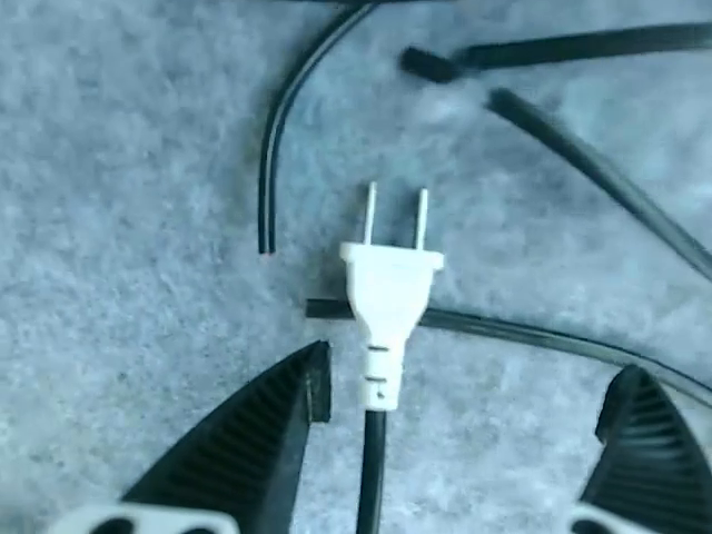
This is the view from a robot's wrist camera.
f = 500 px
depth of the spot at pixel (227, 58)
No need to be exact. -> The camera sees the spot at pixel (227, 58) at a depth of 11 centimetres.
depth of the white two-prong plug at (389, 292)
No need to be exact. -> The camera sees the white two-prong plug at (389, 292) at a depth of 12 centimetres.
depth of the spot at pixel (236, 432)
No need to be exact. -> The camera sees the spot at pixel (236, 432) at a depth of 9 centimetres.
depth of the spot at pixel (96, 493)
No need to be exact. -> The camera sees the spot at pixel (96, 493) at a depth of 14 centimetres.
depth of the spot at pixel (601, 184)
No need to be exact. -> The camera sees the spot at pixel (601, 184) at a depth of 13 centimetres.
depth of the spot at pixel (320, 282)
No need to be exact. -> The camera sees the spot at pixel (320, 282) at a depth of 13 centimetres.
